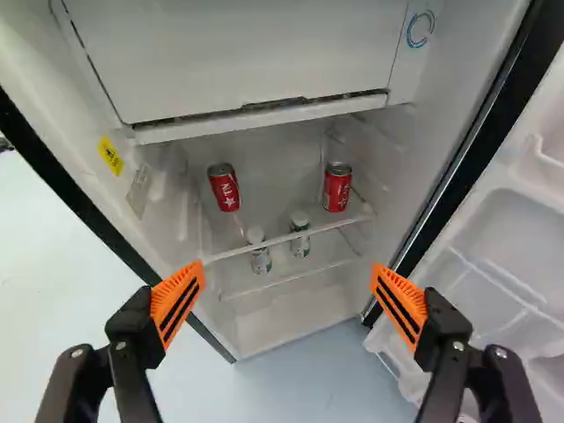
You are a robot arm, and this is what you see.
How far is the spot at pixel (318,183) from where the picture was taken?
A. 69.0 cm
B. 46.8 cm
A
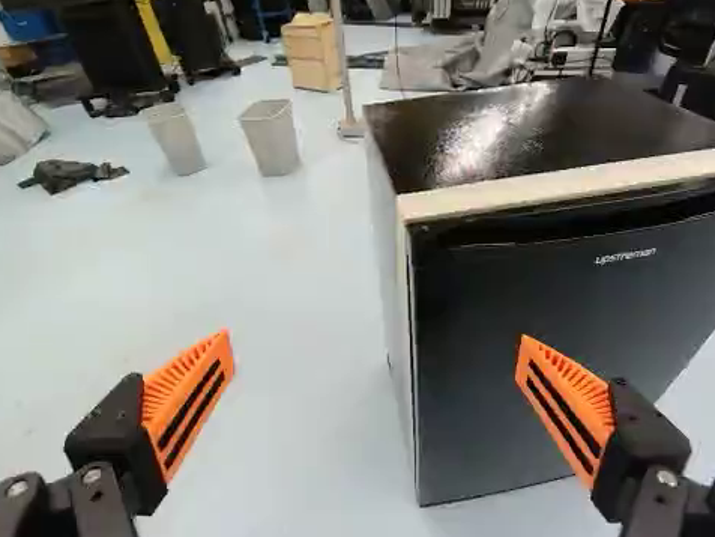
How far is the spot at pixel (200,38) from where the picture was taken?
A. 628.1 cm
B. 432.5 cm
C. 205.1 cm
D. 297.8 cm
B
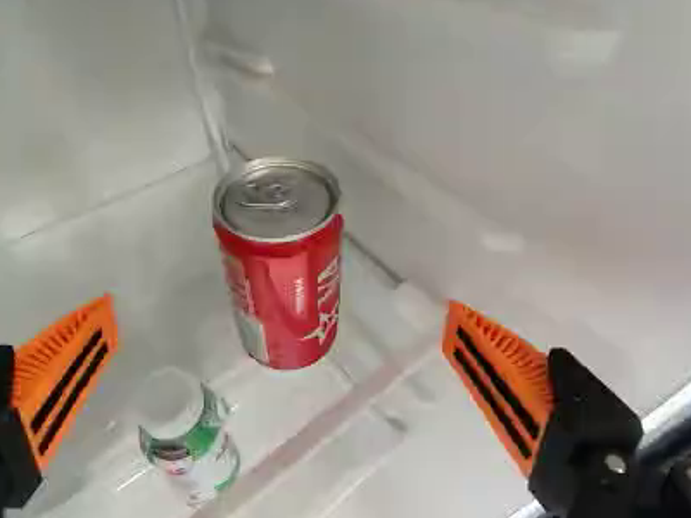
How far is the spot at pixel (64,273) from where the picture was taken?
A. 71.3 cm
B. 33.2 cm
B
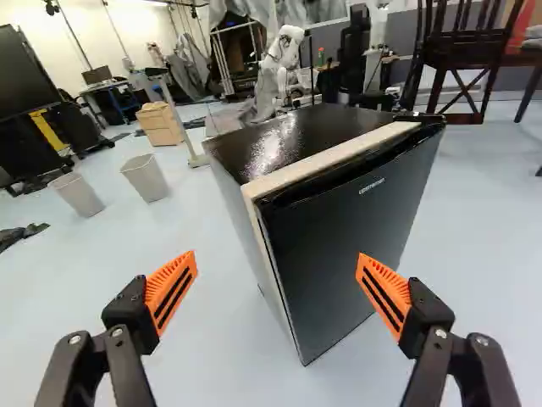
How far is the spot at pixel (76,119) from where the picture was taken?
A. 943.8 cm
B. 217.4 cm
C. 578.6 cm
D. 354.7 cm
D
